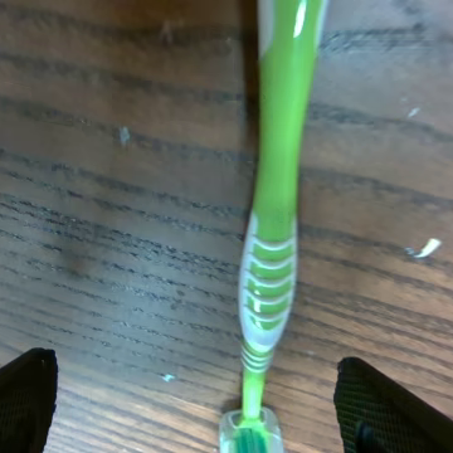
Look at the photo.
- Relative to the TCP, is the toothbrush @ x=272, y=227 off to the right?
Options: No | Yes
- Yes
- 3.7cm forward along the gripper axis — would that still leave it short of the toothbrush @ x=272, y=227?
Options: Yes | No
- No
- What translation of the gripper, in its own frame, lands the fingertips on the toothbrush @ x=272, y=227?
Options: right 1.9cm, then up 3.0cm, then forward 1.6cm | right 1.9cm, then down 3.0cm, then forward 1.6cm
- right 1.9cm, then up 3.0cm, then forward 1.6cm
